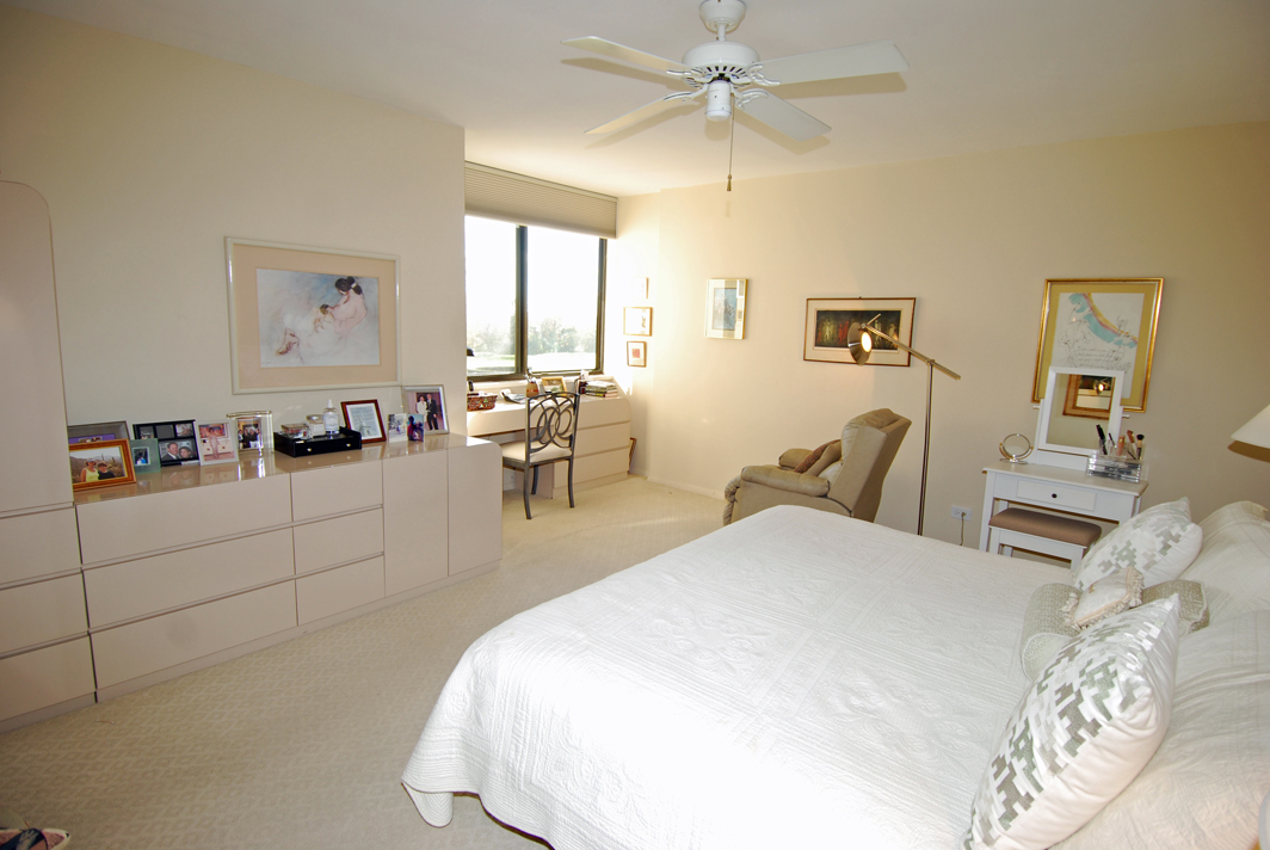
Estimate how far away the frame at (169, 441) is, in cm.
272.9
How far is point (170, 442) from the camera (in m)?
2.71
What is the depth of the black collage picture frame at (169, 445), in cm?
272.9
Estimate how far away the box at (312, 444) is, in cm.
314.9
